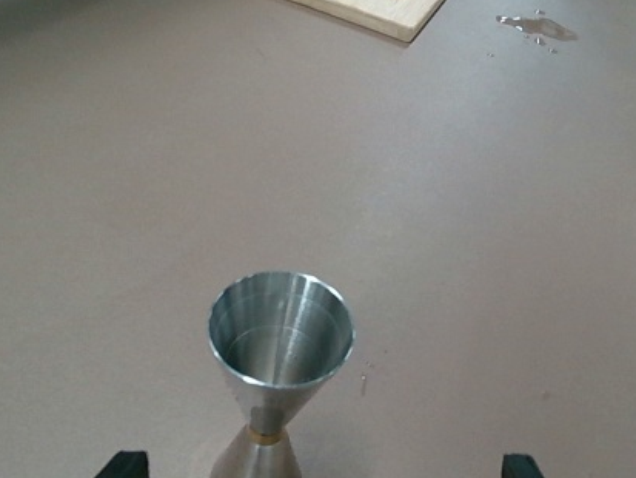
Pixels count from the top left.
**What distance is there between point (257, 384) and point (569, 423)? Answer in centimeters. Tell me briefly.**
Point (257, 384) and point (569, 423) are 21.8 cm apart.

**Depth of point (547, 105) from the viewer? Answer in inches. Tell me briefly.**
From the viewpoint of this photo, point (547, 105) is 22.8 in away.

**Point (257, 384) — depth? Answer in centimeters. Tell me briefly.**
Measured from the camera, point (257, 384) is 18.0 cm away.

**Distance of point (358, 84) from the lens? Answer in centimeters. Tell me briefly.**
Looking through the camera, point (358, 84) is about 54.6 cm away.

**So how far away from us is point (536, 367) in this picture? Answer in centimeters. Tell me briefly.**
The z-distance from the camera to point (536, 367) is 34.5 cm.

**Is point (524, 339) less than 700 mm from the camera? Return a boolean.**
true

